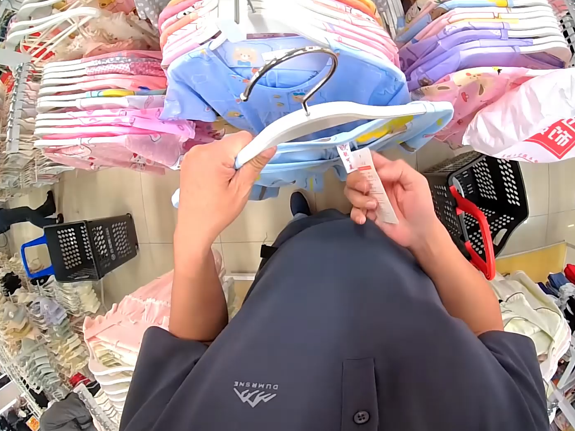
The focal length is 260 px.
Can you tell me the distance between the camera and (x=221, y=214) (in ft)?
0.770

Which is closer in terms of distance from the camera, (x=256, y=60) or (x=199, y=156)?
(x=199, y=156)

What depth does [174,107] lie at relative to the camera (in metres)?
0.499

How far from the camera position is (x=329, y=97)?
0.434 metres

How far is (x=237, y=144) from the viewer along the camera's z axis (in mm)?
231

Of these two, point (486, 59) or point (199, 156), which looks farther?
point (486, 59)

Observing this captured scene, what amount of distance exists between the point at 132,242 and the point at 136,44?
1375mm

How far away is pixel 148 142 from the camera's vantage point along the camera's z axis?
497 mm

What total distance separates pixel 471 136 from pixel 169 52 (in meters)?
0.618

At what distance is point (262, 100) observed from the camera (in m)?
0.473

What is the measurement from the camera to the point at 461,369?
0.147m

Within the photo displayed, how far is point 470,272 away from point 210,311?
34.6cm

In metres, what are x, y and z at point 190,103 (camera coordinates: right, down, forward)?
(-0.220, -0.250, 0.505)

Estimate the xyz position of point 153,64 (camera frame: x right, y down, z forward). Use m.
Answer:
(-0.321, -0.352, 0.459)

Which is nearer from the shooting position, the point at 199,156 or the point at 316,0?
the point at 199,156

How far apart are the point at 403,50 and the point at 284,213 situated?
103.6cm

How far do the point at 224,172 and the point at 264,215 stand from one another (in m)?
1.173

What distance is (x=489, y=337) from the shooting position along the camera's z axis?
0.797ft

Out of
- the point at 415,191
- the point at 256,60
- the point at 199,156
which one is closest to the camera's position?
the point at 199,156

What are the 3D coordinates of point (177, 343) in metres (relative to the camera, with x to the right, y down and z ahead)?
(-0.147, 0.171, 0.284)

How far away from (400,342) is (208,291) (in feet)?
0.714

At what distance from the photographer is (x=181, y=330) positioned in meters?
0.295

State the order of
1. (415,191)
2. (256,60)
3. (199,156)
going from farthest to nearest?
(256,60)
(415,191)
(199,156)
